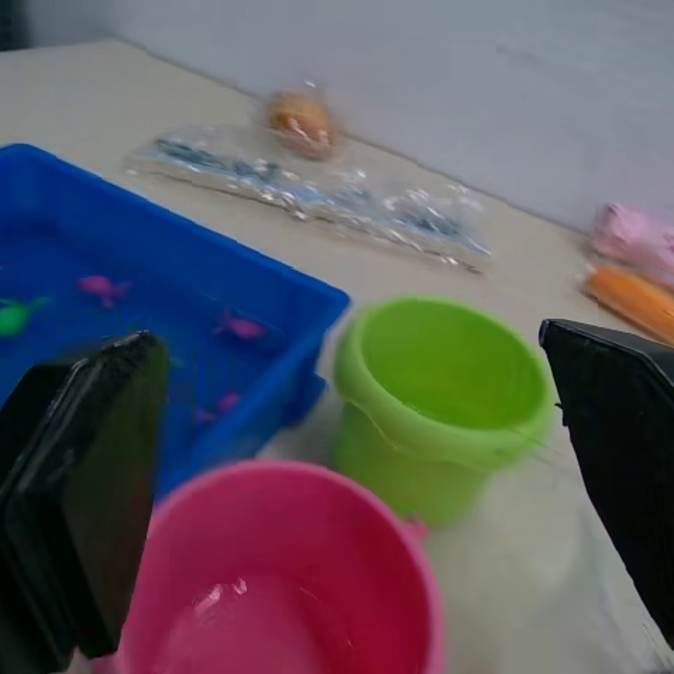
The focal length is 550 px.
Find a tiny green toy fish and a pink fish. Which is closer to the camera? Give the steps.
Tiny green toy fish: pixel (9, 320), depth ~ 32.8 cm
Pink fish: pixel (96, 285), depth ~ 38.2 cm
Compare the depths: 32.8 < 38.2
Answer: tiny green toy fish
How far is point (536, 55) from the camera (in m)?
0.60
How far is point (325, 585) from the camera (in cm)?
22.4
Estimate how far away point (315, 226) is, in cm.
55.2
